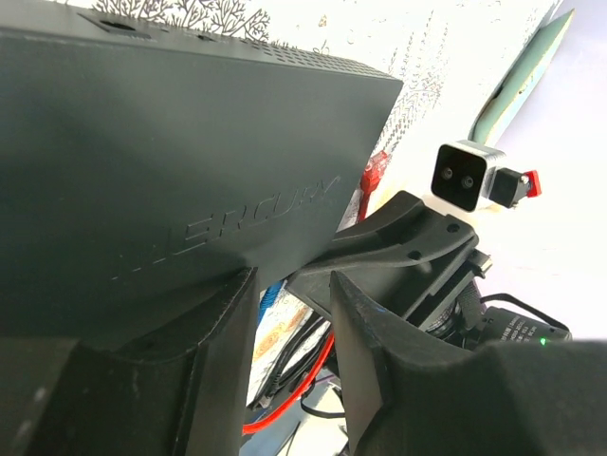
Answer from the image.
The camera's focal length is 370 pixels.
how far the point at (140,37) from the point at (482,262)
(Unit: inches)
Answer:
8.9
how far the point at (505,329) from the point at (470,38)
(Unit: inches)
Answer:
8.9
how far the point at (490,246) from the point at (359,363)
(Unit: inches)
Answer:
28.1
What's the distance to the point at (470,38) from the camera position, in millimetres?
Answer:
294
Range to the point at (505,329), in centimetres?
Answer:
26.2
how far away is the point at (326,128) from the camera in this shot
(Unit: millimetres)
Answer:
136
